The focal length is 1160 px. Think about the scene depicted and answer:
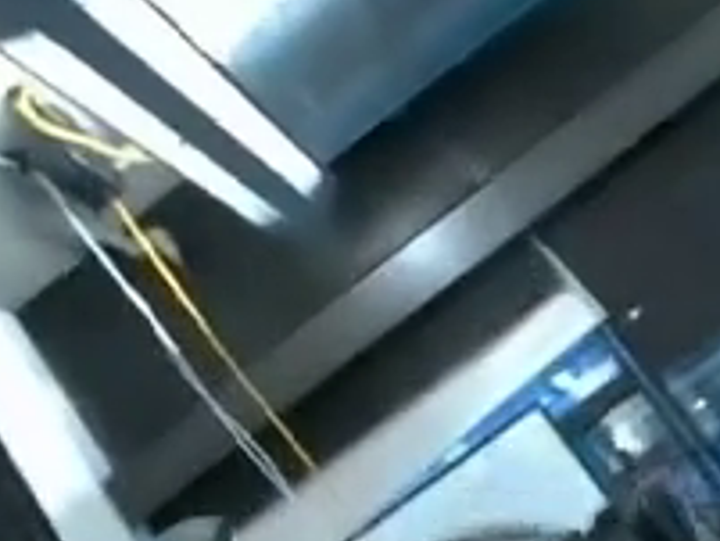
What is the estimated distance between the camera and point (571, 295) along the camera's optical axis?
359.0 centimetres

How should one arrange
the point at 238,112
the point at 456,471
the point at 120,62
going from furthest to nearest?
the point at 456,471
the point at 238,112
the point at 120,62

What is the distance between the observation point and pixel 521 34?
12.103 ft

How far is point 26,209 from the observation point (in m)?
3.573

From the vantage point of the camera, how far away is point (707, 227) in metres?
3.476

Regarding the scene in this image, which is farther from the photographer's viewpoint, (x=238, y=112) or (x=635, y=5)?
(x=635, y=5)

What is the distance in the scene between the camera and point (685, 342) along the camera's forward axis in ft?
11.286

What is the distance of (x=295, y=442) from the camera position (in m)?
3.709

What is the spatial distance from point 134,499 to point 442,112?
159.3 cm

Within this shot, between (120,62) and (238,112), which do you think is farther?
(238,112)

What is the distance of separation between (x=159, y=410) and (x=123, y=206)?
66.9 cm

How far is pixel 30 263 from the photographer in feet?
12.489

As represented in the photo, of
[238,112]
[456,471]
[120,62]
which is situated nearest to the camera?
[120,62]

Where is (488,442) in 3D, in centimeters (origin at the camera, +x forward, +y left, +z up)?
(355.3, -40.4, -53.5)

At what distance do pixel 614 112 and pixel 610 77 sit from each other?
116 millimetres

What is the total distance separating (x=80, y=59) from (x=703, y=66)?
2253 millimetres

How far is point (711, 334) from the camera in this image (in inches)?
134.79

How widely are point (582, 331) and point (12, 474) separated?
9.689 ft

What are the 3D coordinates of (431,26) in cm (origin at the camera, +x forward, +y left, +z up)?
(330.5, -20.7, 67.6)

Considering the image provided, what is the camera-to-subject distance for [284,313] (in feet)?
12.283

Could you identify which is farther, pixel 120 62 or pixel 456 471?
pixel 456 471

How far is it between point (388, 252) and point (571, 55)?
2.739 ft

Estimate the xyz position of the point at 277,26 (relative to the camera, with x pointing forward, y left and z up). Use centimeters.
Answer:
(294.2, 19.7, 59.6)
